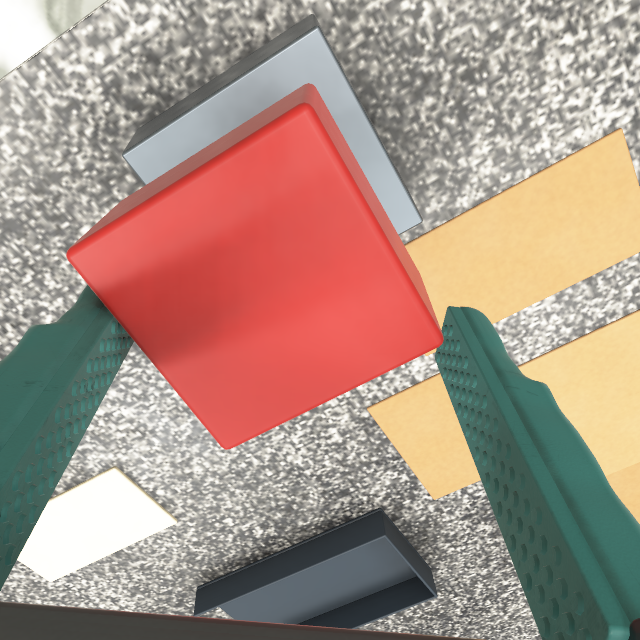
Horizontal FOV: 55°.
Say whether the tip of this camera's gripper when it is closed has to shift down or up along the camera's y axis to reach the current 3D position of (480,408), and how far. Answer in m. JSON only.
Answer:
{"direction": "down", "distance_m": 0.021}

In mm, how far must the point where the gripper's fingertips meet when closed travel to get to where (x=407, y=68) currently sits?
266

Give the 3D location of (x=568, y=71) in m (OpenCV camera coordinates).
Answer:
(0.156, -0.156, 0.385)

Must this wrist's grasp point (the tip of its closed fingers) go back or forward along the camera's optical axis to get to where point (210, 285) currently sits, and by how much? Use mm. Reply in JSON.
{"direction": "back", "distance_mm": 39}

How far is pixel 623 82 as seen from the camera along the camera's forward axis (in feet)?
1.28

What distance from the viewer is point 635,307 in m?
0.49

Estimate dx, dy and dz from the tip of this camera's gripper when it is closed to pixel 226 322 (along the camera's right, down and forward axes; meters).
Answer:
(-0.014, 0.002, -0.035)

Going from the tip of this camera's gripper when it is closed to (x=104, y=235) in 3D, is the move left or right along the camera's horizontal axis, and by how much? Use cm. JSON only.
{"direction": "left", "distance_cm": 3.7}

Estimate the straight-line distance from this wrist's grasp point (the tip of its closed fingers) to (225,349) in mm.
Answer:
36

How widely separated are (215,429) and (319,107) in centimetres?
7.7

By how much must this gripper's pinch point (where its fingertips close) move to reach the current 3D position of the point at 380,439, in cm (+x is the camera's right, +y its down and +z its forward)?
(6.1, 10.8, 38.0)

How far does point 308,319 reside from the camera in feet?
0.44

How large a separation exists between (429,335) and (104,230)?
7.2 centimetres

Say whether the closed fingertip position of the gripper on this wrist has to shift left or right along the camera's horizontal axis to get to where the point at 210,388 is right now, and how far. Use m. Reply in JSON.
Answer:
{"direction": "left", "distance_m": 0.018}

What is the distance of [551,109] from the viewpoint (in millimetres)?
397

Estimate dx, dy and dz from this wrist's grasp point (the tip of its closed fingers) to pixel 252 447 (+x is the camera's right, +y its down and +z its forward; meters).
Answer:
(-0.053, 0.114, 0.376)

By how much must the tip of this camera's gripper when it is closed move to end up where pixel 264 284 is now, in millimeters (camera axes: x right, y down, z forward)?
(-5, -6, -39)

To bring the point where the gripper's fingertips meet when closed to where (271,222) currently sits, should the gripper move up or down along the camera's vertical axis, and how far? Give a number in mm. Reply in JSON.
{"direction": "up", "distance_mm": 18}

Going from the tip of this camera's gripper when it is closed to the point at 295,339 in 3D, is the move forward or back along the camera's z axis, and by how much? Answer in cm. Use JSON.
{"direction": "back", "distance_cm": 3.3}

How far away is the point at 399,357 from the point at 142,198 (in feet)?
0.21
